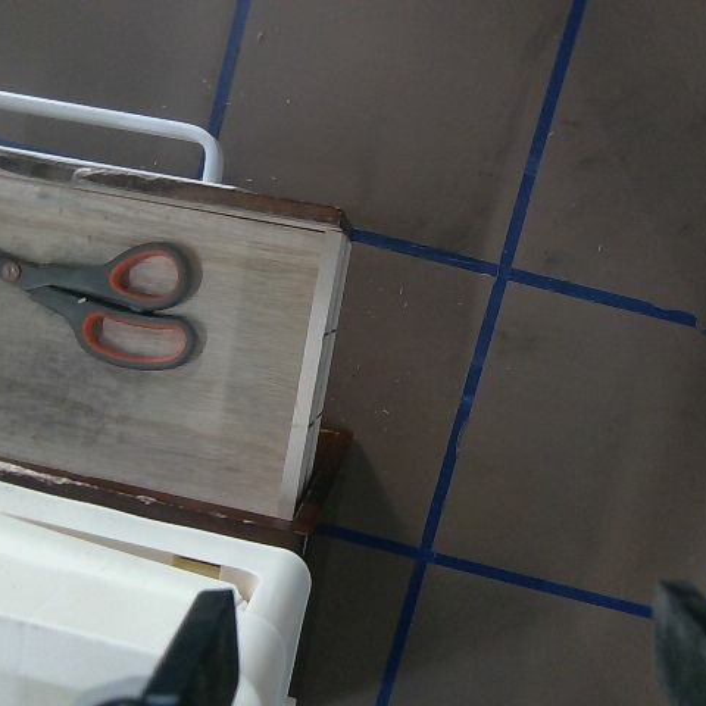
With the gripper as reference, the scissors located at (108, 300) sits to the left.
The estimated depth of the handle located at (127, 339) from the camera is 42.1 centimetres.
The handle located at (127, 339) lies to the gripper's left.
In the wrist camera image, pointing straight at the scissors located at (108, 300) requires the gripper to move up.
